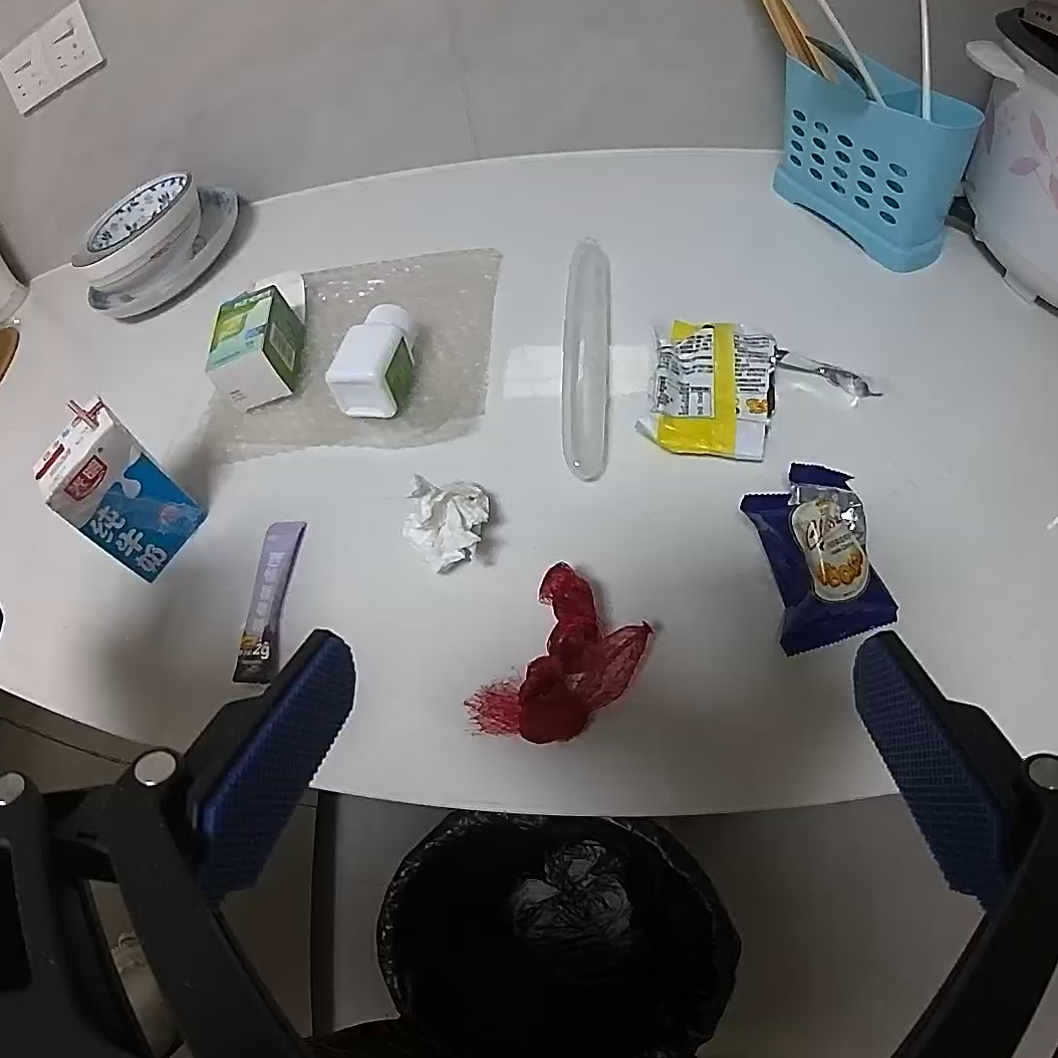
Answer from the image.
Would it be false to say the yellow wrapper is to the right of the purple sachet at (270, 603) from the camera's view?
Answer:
No.
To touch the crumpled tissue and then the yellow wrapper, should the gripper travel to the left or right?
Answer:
Right.
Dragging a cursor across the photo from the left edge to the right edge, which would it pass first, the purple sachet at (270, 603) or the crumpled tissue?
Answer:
The purple sachet.
